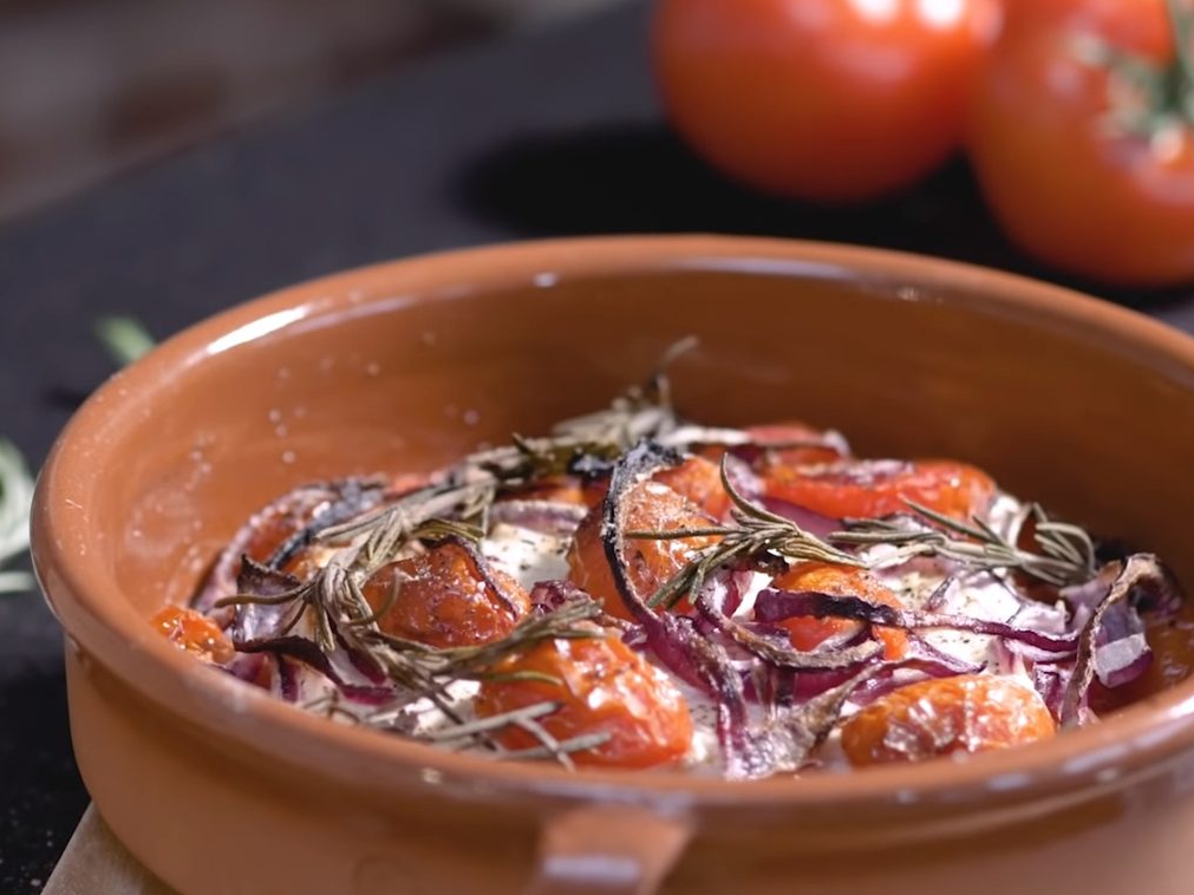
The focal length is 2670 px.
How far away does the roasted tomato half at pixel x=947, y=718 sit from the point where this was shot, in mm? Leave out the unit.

373

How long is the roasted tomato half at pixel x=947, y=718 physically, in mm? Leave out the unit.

29

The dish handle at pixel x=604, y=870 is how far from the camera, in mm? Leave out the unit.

328

